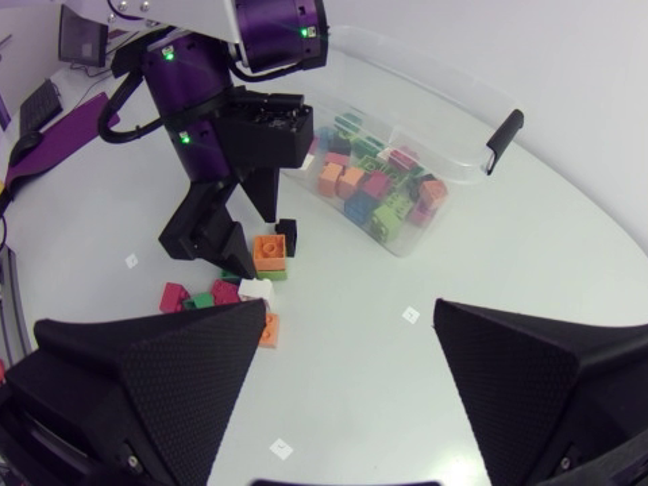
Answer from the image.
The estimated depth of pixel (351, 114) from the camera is 0.234 meters.
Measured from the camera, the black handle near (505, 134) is 0.219 meters away.
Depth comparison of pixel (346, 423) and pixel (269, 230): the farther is pixel (269, 230).
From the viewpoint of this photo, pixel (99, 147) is 0.469 meters away.
